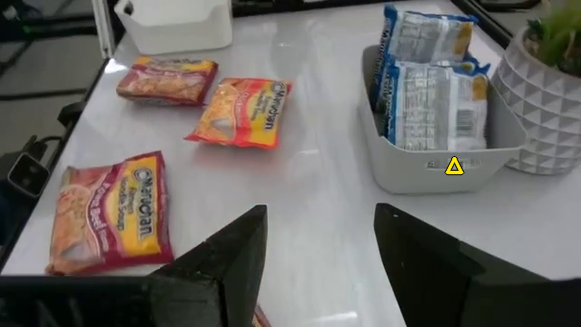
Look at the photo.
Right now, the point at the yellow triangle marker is 0.232 m from the gripper tips.
